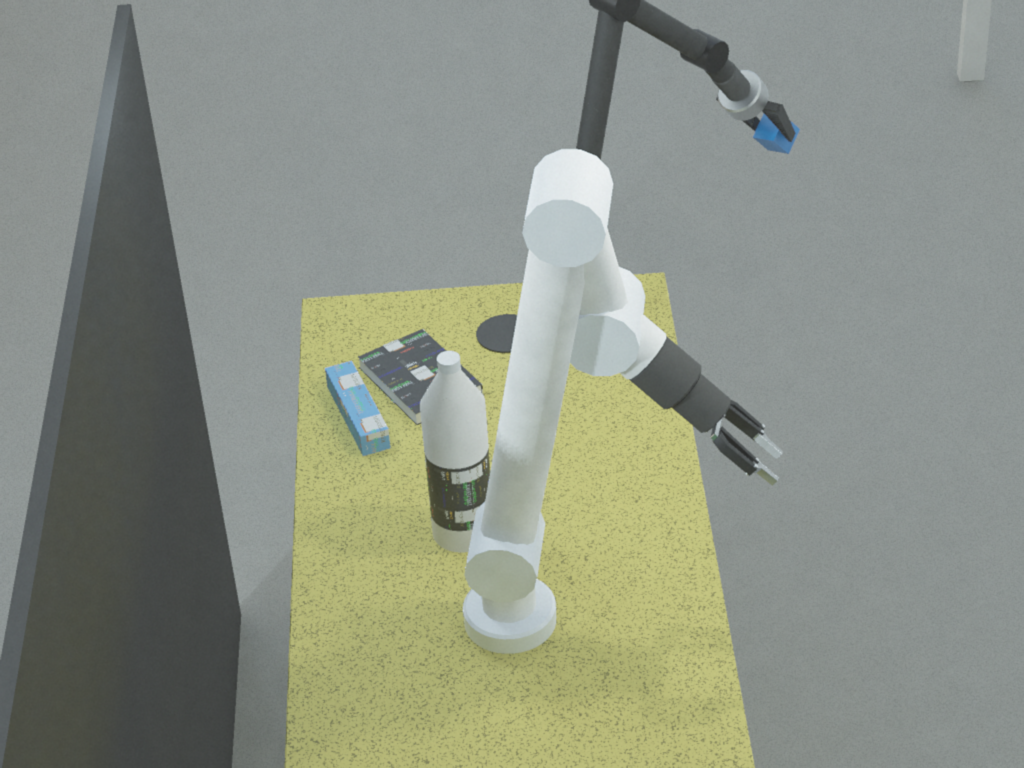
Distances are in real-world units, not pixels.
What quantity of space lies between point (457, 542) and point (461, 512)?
2.25 inches

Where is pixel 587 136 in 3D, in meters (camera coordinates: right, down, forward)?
(0.112, -0.368, 3.261)

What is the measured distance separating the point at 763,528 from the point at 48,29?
8.608ft

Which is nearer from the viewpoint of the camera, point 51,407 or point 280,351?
point 51,407

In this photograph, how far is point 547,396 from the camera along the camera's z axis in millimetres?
2647

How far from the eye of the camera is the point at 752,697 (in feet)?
12.377

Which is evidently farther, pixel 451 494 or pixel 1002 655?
pixel 1002 655

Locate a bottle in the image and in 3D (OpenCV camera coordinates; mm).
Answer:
[454,453], at (-77, 93, 2942)

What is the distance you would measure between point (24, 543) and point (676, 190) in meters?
2.895

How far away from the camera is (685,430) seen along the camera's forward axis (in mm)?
3236

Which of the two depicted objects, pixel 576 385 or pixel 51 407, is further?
pixel 576 385

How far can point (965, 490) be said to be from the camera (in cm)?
415.5

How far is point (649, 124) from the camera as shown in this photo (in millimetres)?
5214

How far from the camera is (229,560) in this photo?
3879 millimetres

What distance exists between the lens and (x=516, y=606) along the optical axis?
2.878 m

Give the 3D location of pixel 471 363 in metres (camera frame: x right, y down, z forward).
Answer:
(-0.063, -0.032, 3.386)

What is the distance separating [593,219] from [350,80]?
3.084 meters

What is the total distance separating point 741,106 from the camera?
11.337 ft

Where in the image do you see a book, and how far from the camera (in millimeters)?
(406, 370), 3344 millimeters
